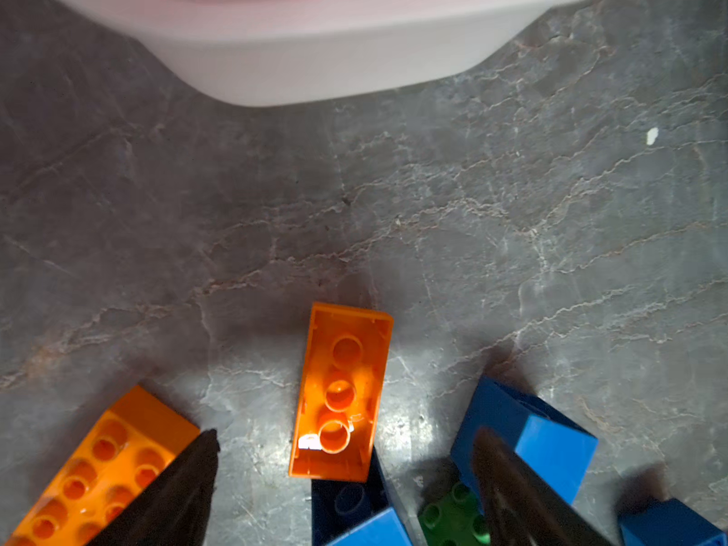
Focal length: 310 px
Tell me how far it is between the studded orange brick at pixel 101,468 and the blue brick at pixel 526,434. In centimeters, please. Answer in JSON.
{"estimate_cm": 15.1}

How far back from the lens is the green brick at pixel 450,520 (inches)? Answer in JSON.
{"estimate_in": 5.4}

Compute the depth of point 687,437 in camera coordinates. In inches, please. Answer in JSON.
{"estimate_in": 6.7}

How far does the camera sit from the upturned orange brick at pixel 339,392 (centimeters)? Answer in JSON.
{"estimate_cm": 12.3}

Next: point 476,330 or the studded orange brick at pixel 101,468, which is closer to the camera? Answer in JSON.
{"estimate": "studded orange brick at pixel 101,468"}

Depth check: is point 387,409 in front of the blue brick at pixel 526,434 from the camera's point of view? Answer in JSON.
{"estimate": false}

